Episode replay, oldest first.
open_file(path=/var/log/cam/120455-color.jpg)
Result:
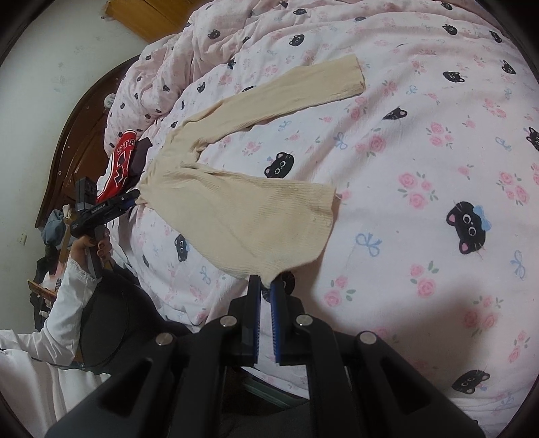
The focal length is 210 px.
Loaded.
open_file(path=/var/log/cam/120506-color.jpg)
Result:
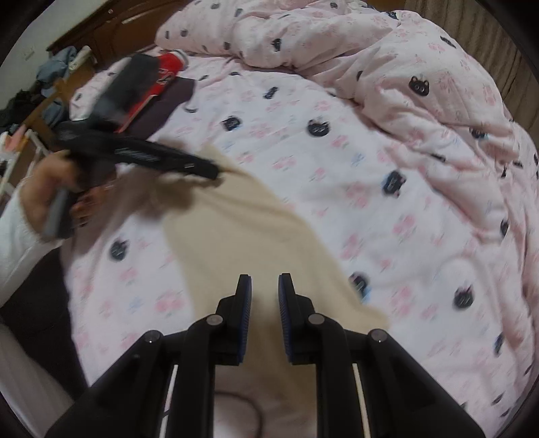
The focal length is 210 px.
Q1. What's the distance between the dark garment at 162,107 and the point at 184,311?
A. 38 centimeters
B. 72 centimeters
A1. A.

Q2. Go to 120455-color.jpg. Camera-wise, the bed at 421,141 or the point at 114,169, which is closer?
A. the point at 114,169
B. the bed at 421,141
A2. B.

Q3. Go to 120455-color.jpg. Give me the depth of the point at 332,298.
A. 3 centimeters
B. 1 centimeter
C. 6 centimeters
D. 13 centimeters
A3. D.

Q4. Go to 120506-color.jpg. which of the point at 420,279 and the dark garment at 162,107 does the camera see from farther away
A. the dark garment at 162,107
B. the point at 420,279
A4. A.

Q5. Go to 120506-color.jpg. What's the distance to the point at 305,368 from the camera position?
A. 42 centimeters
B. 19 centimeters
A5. B.

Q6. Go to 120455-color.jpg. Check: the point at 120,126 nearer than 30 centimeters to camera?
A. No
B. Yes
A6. A.

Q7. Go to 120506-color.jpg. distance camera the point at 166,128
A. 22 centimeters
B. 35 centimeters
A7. B.

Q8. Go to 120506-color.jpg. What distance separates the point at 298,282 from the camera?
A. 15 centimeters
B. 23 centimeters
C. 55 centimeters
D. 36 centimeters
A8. B.

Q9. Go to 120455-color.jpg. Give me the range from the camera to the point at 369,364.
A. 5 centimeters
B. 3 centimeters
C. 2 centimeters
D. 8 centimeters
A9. A.

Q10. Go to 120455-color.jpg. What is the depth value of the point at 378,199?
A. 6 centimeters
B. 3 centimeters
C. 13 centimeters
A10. C.

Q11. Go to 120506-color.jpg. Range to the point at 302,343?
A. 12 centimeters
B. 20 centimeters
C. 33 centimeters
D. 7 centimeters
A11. D.

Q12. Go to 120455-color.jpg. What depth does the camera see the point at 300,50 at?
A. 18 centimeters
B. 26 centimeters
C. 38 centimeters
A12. B.

